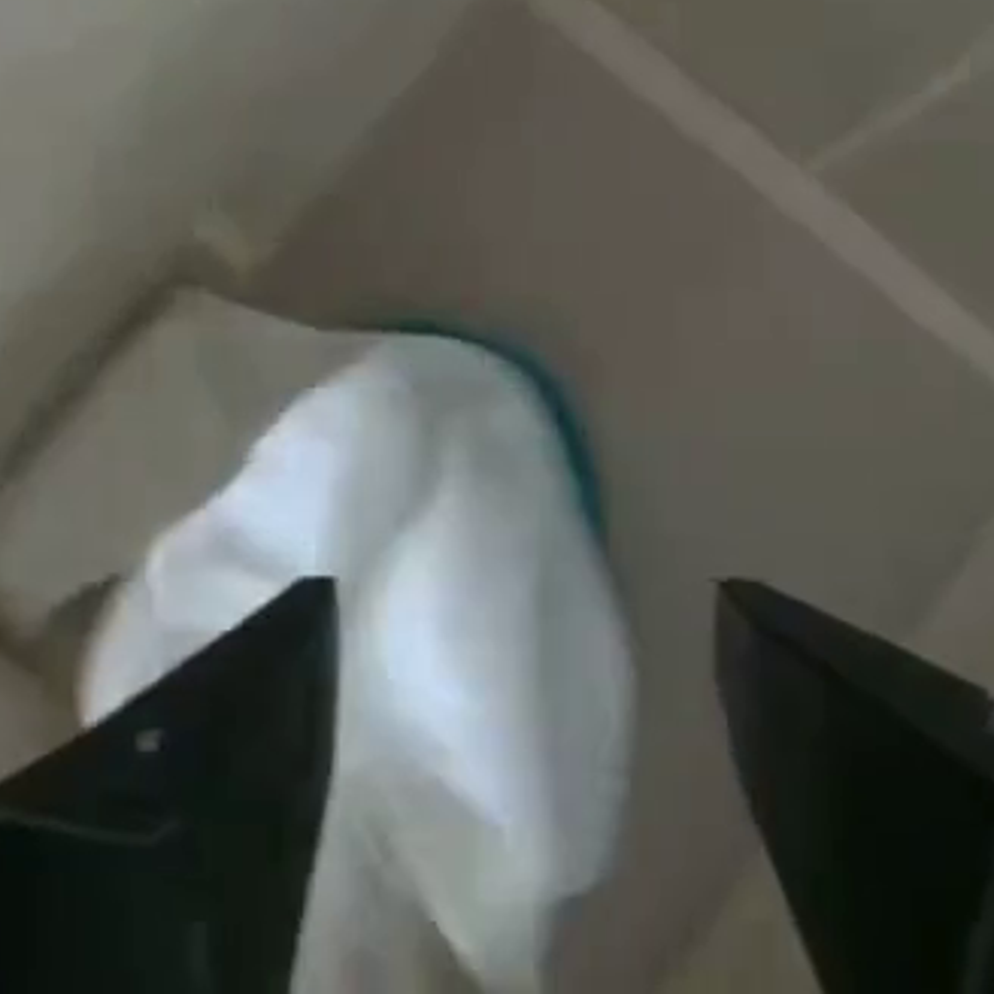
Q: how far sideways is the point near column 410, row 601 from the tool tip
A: left by 2.4 cm
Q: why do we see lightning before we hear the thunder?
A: light travels much faster than sound, so the flash reaches us first.
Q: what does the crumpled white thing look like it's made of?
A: soft fabric, by the look of it
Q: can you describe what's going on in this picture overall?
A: a crumpled white item that looks like fabric lies on a tiled floor, with a curved teal edge showing behind it. two dark gripper fingers come in from the bottom left and bottom right. the picture is fairly blurry and there's a pale surface at the top left.
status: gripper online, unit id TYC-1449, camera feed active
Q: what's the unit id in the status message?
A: TYC-1449
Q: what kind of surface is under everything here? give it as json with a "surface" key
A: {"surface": "tiled floor"}
